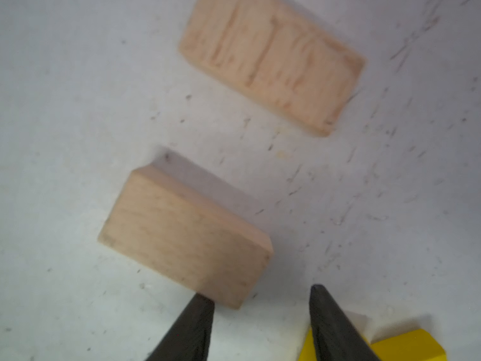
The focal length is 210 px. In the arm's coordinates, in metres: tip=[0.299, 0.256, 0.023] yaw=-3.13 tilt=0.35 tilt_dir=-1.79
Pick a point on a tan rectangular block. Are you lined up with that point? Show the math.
Tan rectangular block: pixel (167, 227)
Going straight down, the gripper lands at: (260, 285)
Offset right in the image: about -0.037 m
Offset up in the image: about 0.034 m
Image right, in the arm's axes = (cos(yaw), sin(yaw)) = (cos(-3.13), sin(-3.13)) = (-1.000, -0.012)
Image up, in the arm's axes = (-sin(yaw), cos(yaw)) = (0.012, -1.000)
Move = offset right * image right + offset up * image up = -0.037 * (-1.000, -0.012) + 0.034 * (0.012, -1.000) = (0.037, -0.034) m
Target = tip + move = (0.299, 0.256) + (0.037, -0.034) = (0.336, 0.222) m
Distance to move = sqrt(0.037^2 + (-0.034)^2) = 0.050 m
Lined up (within 0.02 m)? 0.050 >= 0.02, so no
